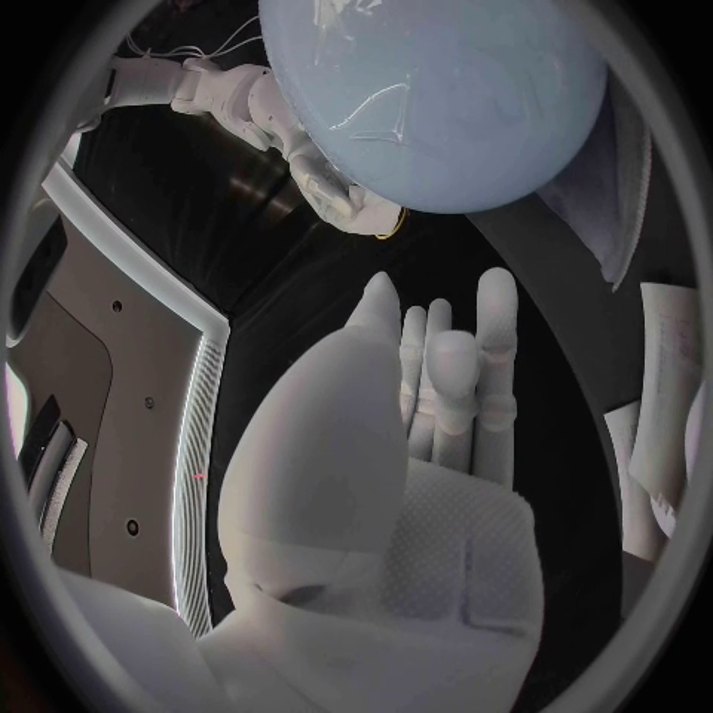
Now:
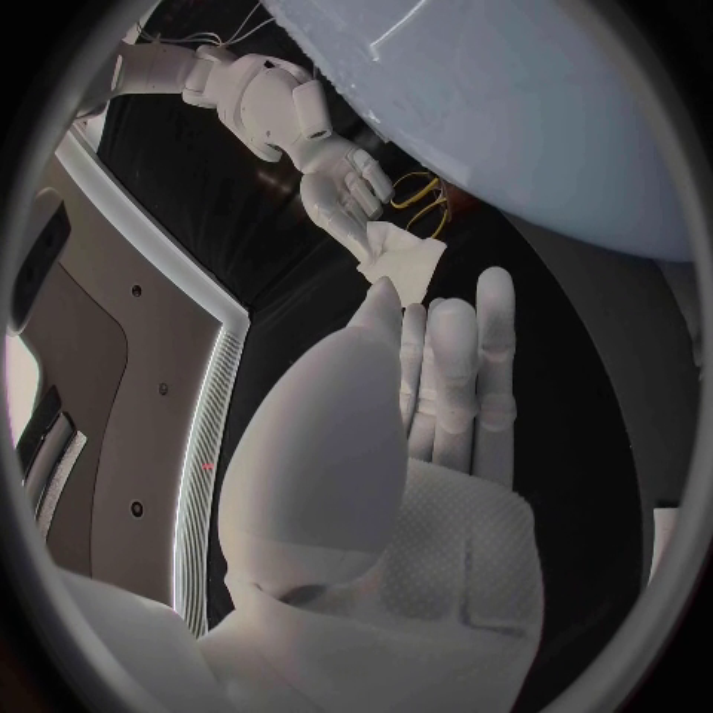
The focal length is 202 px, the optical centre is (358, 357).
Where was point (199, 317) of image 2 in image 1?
[180, 327]
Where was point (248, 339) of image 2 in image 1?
[230, 346]
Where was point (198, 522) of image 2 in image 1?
[194, 530]
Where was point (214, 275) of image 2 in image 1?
[193, 285]
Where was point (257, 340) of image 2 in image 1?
[239, 346]
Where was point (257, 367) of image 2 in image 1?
[241, 371]
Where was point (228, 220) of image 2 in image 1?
[204, 229]
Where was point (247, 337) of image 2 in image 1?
[228, 344]
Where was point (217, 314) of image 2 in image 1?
[197, 323]
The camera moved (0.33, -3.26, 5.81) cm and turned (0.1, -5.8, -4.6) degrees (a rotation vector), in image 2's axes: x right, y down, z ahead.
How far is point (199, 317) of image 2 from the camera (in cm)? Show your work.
Match in image 1: (180, 327)
Lens distortion: too large to triangulate
Depth ≈ 119.7 cm
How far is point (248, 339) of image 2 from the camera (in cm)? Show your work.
Match in image 1: (230, 346)
Lens distortion: too large to triangulate
Depth ≈ 148.1 cm
